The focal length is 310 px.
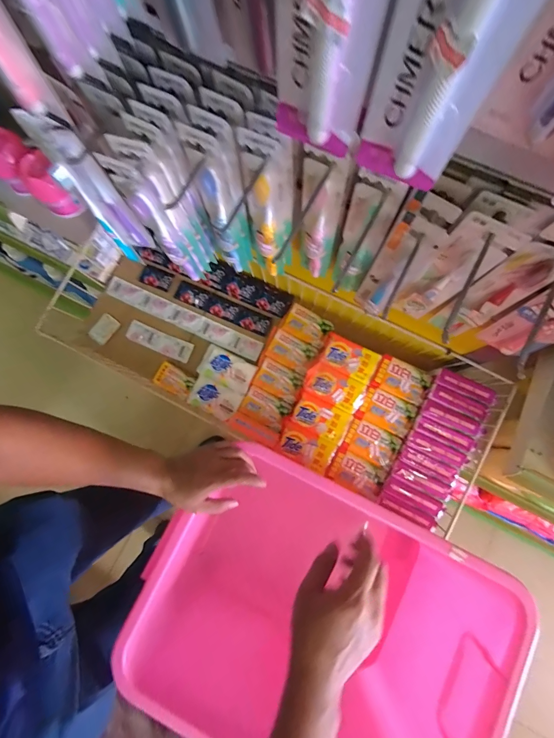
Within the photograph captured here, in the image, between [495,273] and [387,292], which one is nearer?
[495,273]

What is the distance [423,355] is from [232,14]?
61.8 centimetres

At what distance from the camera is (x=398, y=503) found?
0.618 m

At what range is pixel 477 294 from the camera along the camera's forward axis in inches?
15.27

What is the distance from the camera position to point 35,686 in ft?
1.244

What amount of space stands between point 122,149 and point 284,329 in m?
0.443

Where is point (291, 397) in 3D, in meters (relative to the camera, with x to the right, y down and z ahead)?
(0.032, 0.063, 0.679)

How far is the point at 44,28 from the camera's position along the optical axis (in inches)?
7.89

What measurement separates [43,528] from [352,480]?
1.739 ft

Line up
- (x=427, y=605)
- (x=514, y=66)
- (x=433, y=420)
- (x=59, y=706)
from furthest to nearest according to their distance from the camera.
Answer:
(x=427, y=605), (x=433, y=420), (x=59, y=706), (x=514, y=66)

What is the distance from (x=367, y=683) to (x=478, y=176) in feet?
3.061

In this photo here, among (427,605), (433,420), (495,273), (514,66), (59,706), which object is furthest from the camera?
(427,605)

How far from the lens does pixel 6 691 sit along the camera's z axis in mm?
332

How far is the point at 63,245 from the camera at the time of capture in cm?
76.9

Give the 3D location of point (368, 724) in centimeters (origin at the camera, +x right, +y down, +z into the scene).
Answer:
(17.7, 68.9, 60.6)

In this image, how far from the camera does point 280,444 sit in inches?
24.98

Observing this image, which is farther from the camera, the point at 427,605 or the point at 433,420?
the point at 427,605

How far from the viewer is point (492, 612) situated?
521mm

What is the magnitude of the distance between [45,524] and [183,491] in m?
0.231

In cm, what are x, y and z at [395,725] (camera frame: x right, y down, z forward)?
(21.6, 65.2, 57.1)

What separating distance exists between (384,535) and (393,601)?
0.519ft

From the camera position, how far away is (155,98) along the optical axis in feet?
1.012

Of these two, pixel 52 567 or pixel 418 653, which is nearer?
pixel 52 567
